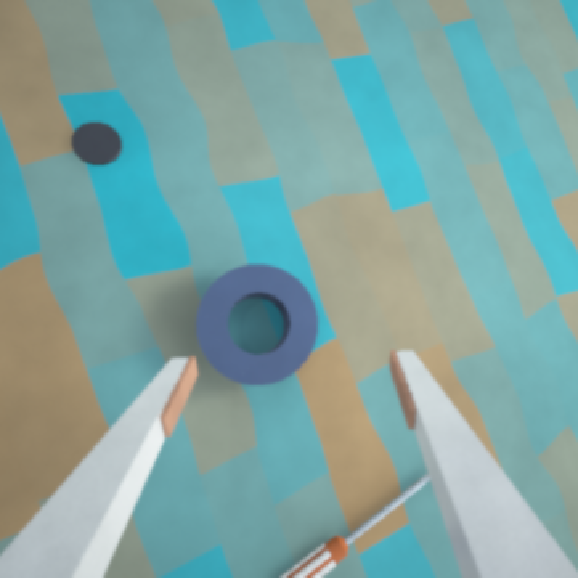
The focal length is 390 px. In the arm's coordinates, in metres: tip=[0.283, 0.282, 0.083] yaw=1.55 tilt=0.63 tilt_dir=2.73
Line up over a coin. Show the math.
Coin: pixel (97, 143)
Spot straight below the gripper: (273, 360)
Error right in the image ≈ -0.091 m
Error up in the image ≈ 0.118 m
Image right, in the arm's axes = (cos(yaw), sin(yaw)) = (cos(1.55), sin(1.55)) = (0.021, 1.000)
Image up, in the arm's axes = (-sin(yaw), cos(yaw)) = (-1.000, 0.021)
Move = error right · image right + error up · image up = -0.091 · (0.021, 1.000) + 0.118 · (-1.000, 0.021) = (-0.120, -0.089) m
Goal = tip + move = (0.283, 0.282) + (-0.120, -0.089) = (0.163, 0.193) m
Length of the move = √((-0.120)² + (-0.089)²) = 0.149 m
Lined up before moving (within 0.02 m)? 0.149 ≥ 0.02, so no
